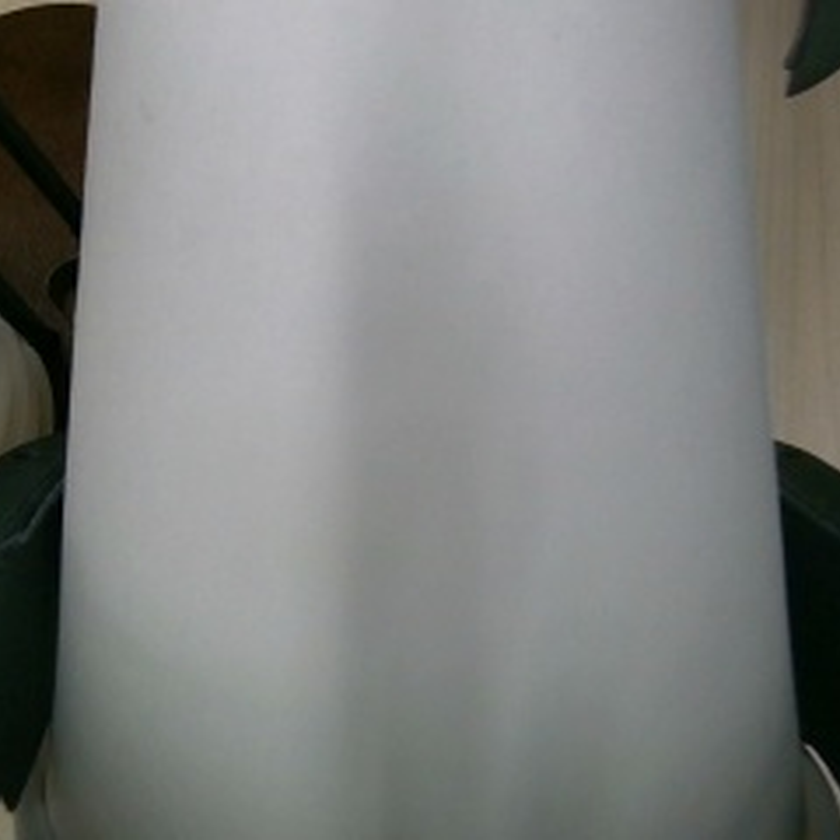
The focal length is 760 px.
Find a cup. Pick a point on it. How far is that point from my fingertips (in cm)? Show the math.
Where the fingertips would meet: pixel (387, 471), depth ≈ 11.4 cm
Cup: pixel (421, 264), depth ≈ 5.7 cm
Forward = object depth - fingertip depth = 5.7 - 11.4 = -5.7 cm
Right of the fingertips ≈ -0.2 cm
Down from the fingertips ≈ -1.9 cm
Distance = √(forward² + right² + down²) = √((-5.7)² + (-0.2)² + (-1.9)²) = 6.0 cm
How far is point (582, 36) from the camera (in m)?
0.061
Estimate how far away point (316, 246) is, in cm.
5.8
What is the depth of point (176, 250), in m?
0.063
